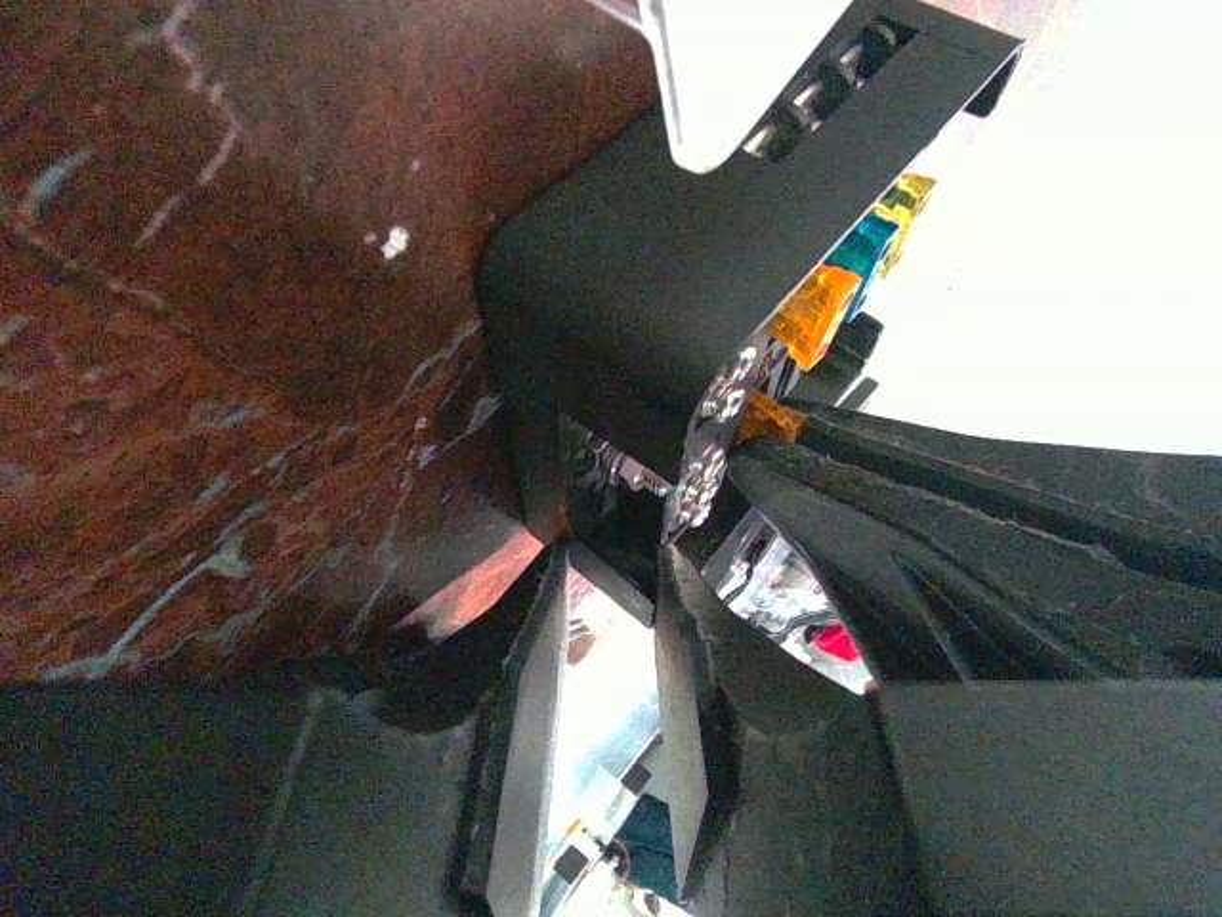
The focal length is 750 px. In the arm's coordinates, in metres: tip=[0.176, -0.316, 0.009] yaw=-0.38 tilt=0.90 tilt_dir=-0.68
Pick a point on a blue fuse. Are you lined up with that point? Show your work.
Blue fuse: at (863, 253)
Going straight down, the gripper lands at: (582, 551)
Error right in the image: about 0.049 m
Error up in the image: about 0.056 m
Image right, in the arm's axes = (cos(yaw), sin(yaw)) = (cos(-0.38), sin(-0.38)) = (0.929, -0.371)
Image up, in the arm's axes = (-sin(yaw), cos(yaw)) = (0.371, 0.929)
Move = error right * image right + error up * image up = 0.049 * (0.929, -0.371) + 0.056 * (0.371, 0.929) = (0.066, 0.034) m
Goal = tip + move = (0.176, -0.316) + (0.066, 0.034) = (0.242, -0.282) m
Distance to move = sqrt(0.066^2 + 0.034^2) = 0.074 m
Lined up (within 0.02 m)? 0.074 >= 0.02, so no
